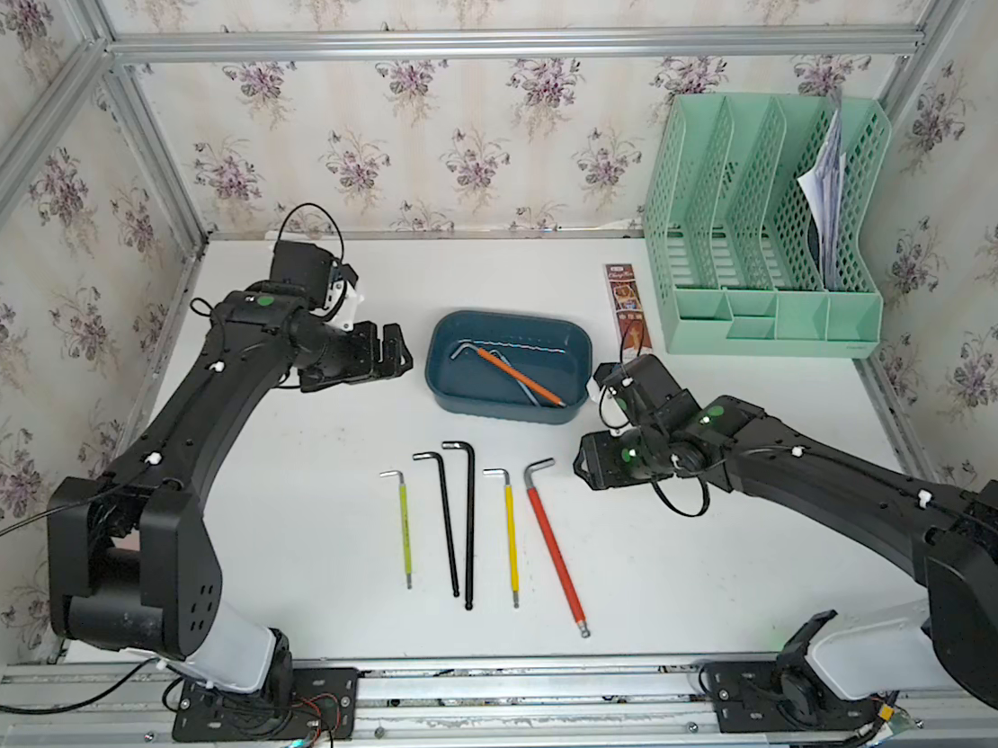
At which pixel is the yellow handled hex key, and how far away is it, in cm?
(509, 502), 90.2 cm
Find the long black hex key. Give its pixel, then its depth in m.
(472, 449), 0.945 m
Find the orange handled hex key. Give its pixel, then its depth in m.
(483, 351), 1.050 m
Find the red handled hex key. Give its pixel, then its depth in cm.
(556, 561), 84.8 cm
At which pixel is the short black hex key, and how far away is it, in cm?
(436, 456), 94.5 cm
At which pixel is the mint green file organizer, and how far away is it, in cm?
(765, 229), 124.2 cm
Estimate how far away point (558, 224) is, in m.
1.27
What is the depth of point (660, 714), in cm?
74.3
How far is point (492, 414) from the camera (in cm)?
98.6
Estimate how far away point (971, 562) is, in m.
0.42
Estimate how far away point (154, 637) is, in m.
0.44
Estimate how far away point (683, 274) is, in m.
1.16
